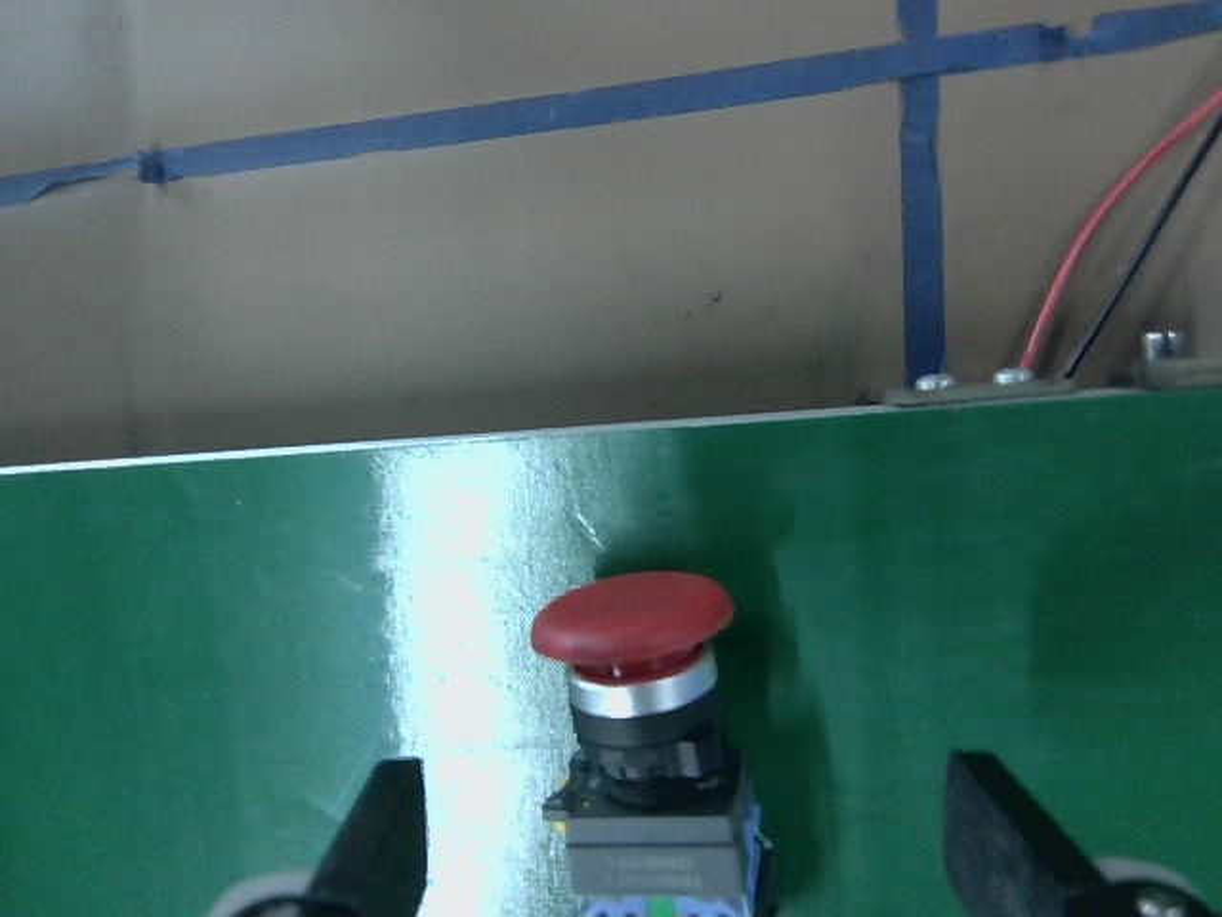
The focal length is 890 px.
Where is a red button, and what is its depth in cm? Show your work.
Position in the image: (646, 621)
Endpoints: (531, 635), (730, 617)
Apparent size = sqrt((730 - 531)^2 + (635 - 617)^2) = 200 px
Physical size ≈ 4.0 cm
Distance = focal length * physical size / apparent size = 890 * 4.0 / 200 = 17.8 cm
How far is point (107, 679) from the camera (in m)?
0.227
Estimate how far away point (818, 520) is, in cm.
18.0
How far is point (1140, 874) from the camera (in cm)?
17.2
